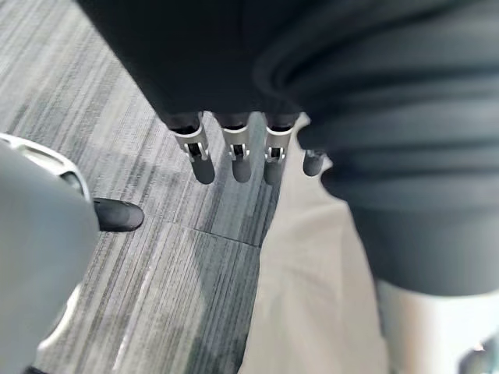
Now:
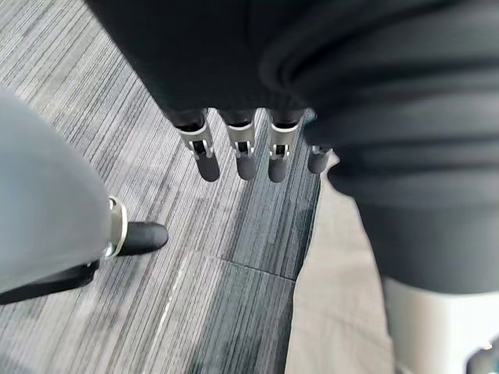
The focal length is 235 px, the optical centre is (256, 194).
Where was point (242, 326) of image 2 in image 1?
[222, 294]
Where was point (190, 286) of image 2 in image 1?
[169, 256]
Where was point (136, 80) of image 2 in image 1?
[108, 55]
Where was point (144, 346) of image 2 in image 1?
[126, 311]
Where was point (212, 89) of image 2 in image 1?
on the gripper
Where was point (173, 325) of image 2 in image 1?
[153, 292]
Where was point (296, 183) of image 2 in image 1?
hidden
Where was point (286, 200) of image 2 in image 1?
hidden
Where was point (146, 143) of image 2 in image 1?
[120, 118]
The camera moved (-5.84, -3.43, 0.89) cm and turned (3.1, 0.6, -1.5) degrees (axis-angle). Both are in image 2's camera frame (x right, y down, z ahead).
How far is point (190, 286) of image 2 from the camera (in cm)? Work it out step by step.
In image 1: (169, 256)
Lens distortion: small
With the camera's turn undone = (169, 256) rotated by (-3.1, -0.6, 1.5) degrees = (163, 268)
Disparity in x = 163 - 190 = -27 px
Pixels from centre = 163 - 256 = -93 px
Depth = (focal length * move right - pixels from centre * move ahead) / disparity = (235 * (-5.84) - (-93) * 0.89) / (-27) = (-1372.4 - (-82.77)) / (-27) = -1289.63 / (-27) = 47.8 cm
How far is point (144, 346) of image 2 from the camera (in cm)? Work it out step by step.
In image 1: (126, 311)
Lens distortion: small
With the camera's turn undone = (126, 311) rotated by (-3.1, -0.6, 1.5) degrees = (116, 324)
Disparity in x = 116 - 144 = -28 px
Pixels from centre = 116 - 256 = -140 px
Depth = (focal length * move right - pixels from centre * move ahead) / disparity = (235 * (-5.84) - (-140) * 0.89) / (-28) = (-1372.4 - (-124.6)) / (-28) = -1247.8 / (-28) = 44.6 cm
